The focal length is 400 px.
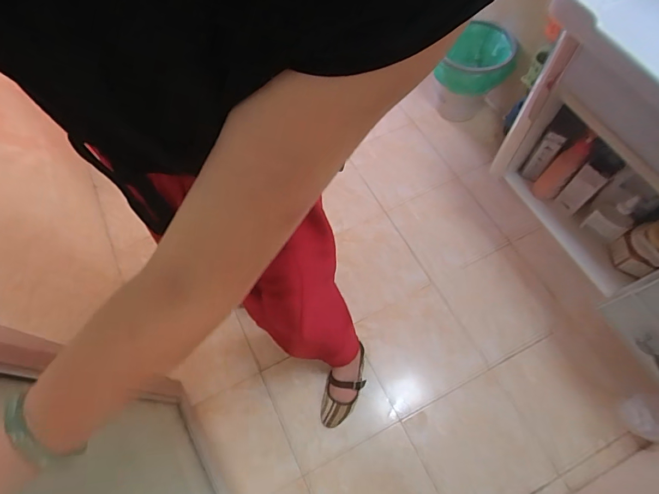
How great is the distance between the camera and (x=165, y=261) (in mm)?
286

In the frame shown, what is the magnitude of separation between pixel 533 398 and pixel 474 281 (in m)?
0.361

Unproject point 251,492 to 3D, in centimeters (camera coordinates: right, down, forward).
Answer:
(-20.2, 64.0, 104.6)

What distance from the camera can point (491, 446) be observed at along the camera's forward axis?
1.073 m

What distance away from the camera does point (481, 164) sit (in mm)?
1471

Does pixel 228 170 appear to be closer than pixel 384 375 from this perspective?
Yes

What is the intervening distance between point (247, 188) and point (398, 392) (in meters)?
1.054

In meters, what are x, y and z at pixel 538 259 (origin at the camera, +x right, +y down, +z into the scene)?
(0.632, 0.039, 1.218)

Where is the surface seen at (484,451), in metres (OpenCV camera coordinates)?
(0.414, 0.546, 1.070)

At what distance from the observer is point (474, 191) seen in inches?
56.98

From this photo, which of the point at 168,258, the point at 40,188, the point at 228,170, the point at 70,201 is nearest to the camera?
the point at 228,170

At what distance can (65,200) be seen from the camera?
1185 millimetres

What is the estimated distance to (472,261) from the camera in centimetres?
129.3

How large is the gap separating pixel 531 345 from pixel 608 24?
83.8 centimetres

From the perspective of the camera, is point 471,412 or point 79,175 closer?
point 471,412

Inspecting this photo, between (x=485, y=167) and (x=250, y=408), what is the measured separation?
113.7cm

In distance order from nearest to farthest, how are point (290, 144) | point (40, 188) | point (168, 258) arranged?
point (290, 144)
point (168, 258)
point (40, 188)

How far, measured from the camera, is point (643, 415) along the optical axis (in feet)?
3.784

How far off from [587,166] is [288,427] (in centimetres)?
98.2

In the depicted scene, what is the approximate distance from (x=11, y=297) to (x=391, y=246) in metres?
1.012

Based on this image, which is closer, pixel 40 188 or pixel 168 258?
pixel 168 258

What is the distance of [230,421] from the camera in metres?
1.127

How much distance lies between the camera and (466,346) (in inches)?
45.92
